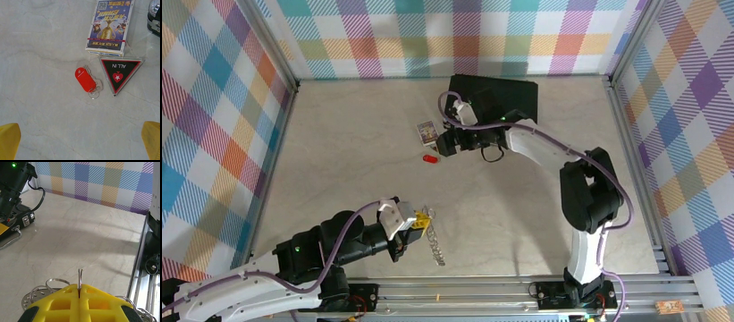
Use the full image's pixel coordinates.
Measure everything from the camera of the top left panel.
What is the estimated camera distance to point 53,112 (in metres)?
0.241

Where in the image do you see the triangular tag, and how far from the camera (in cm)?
(120,74), 19.7 cm

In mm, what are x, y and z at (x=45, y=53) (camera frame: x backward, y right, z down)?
(-270, -72, -54)

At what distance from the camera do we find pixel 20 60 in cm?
29.7

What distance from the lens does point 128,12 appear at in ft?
0.638

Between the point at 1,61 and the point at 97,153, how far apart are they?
303 mm

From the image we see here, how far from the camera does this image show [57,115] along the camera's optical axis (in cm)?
23.7

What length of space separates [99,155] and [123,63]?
14.3 centimetres

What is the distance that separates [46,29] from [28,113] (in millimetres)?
179

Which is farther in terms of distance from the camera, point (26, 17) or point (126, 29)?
point (26, 17)

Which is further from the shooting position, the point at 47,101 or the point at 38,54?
the point at 38,54

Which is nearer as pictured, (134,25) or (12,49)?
(134,25)

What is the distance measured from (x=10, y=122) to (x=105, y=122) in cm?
20.9

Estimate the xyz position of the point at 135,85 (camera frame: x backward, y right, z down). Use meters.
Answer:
(-0.192, 0.081, 0.008)

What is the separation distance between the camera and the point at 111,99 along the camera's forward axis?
20.3 centimetres

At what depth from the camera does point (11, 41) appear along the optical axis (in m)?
0.320

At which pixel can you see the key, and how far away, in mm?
[85, 79], 221 mm

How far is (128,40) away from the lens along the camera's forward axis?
204 millimetres

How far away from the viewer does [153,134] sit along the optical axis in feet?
0.264
